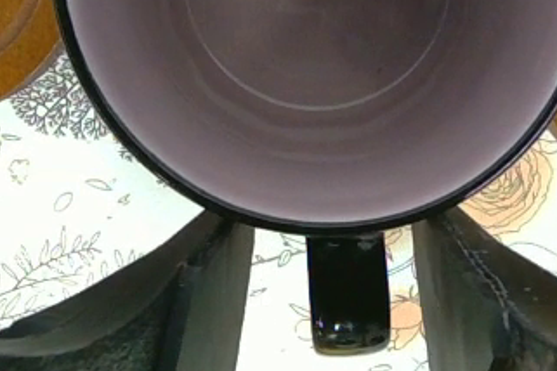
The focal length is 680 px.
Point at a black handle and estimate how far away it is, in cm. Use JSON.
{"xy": [347, 267], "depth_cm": 12.4}
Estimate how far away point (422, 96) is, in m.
0.16
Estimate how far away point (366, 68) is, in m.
0.19
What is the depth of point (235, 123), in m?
0.15
